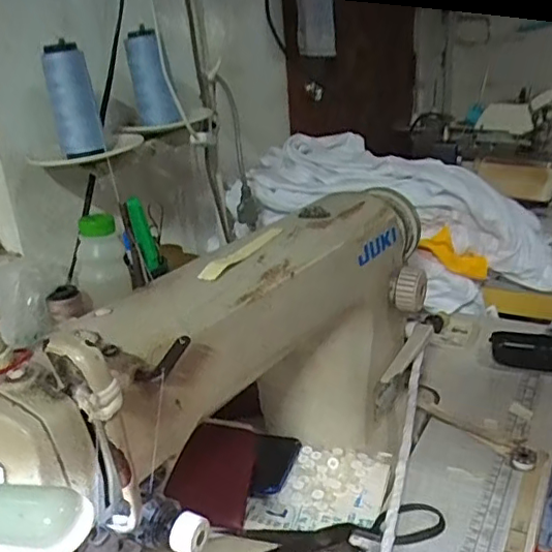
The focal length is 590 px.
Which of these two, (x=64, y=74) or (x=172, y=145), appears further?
(x=172, y=145)

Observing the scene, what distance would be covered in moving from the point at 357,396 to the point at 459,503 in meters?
0.12

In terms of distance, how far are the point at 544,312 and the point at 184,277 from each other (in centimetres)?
65.8

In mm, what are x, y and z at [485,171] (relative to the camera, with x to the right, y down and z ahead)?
(495, -248, 1397)

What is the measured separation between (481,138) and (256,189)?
87.7cm

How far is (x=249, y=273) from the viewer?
389 mm

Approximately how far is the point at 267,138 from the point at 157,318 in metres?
0.76

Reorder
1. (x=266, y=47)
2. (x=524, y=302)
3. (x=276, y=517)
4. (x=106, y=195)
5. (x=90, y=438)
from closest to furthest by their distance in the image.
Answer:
(x=90, y=438) → (x=276, y=517) → (x=106, y=195) → (x=524, y=302) → (x=266, y=47)

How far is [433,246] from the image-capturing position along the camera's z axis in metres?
0.81

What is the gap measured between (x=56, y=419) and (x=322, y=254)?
0.25 m

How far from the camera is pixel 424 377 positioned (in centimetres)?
65.6

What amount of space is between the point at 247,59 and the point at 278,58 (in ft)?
0.19

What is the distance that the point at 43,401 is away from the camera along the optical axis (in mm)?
254

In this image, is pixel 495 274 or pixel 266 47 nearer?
pixel 495 274

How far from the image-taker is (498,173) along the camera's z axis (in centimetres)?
138.7

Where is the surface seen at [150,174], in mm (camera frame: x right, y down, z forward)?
(-180, -146, 845)

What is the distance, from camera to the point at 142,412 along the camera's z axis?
288mm

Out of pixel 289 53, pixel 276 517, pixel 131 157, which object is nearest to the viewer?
pixel 276 517

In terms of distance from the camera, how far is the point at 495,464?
521 millimetres

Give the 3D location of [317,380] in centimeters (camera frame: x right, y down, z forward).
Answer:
(3.7, 9.3, 52.6)

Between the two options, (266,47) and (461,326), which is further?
(266,47)

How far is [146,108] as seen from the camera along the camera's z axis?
735 millimetres

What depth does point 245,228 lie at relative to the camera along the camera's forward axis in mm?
865
